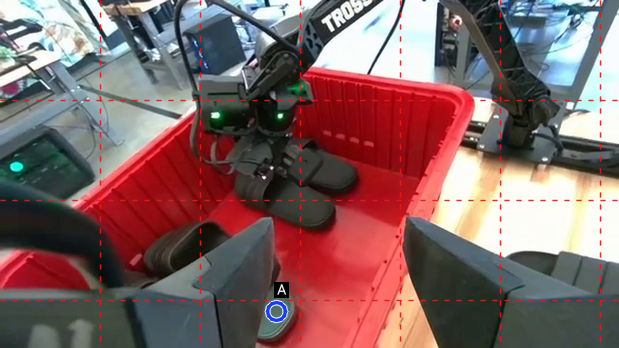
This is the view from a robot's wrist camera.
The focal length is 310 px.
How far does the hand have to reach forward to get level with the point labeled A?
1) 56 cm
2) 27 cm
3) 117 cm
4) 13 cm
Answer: 2
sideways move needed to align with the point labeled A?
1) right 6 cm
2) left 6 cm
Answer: 2
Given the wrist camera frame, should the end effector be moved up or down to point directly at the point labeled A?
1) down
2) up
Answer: 1
